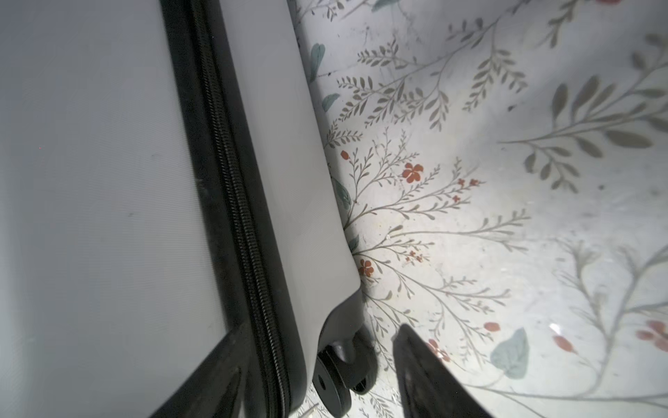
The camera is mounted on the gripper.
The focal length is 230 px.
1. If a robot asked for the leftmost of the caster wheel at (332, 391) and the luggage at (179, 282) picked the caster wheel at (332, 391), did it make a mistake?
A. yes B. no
A. yes
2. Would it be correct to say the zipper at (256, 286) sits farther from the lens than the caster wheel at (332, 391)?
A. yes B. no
B. no
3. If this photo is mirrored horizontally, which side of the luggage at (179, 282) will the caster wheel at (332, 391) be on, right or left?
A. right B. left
B. left
